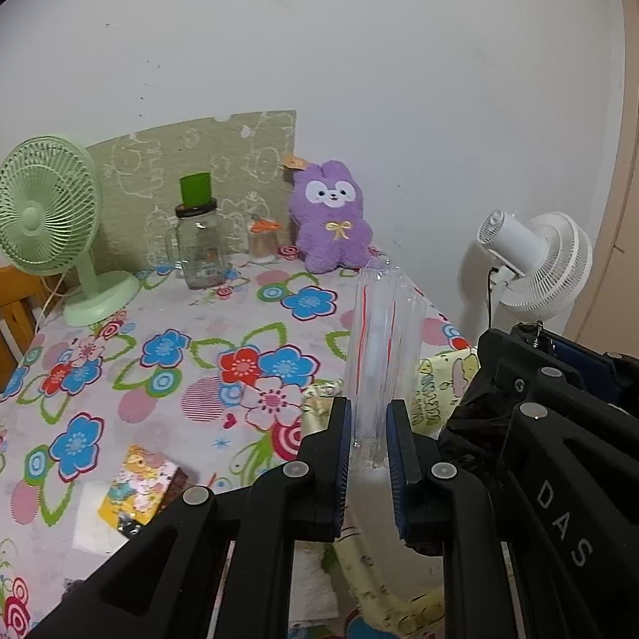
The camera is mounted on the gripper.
Q: Would a person carrying the colourful packet over to the purple plush bunny have to move it toward the right or the left side of the photo?
A: Right.
Q: To drag the purple plush bunny across to the colourful packet, does it go up or down in the image?
A: Down.
Q: Is the colourful packet farther from or closer to the camera than the small orange-capped jar? State which.
A: Closer.
Q: To land on the colourful packet, should the small orange-capped jar move up or down on screen?
A: Down.
Q: In terms of width, is the purple plush bunny smaller than 2 inches? Return a boolean.
A: False
Q: Using the colourful packet as the baseline, is the purple plush bunny closer to the camera or farther from it?
A: Farther.
